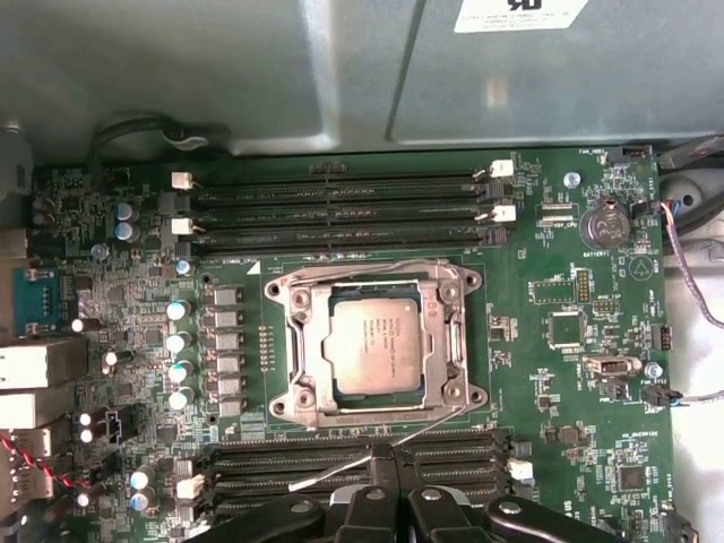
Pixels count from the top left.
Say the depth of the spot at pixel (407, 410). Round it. roughly 21 cm
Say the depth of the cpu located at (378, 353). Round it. roughly 21 cm
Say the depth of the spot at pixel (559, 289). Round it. roughly 22 cm
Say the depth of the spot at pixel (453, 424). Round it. roughly 21 cm
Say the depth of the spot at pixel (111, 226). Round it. roughly 21 cm
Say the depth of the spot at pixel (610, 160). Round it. roughly 22 cm
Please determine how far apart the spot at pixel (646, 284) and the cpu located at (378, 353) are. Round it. roughly 14 cm
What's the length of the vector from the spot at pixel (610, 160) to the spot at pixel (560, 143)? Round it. roughly 3 cm
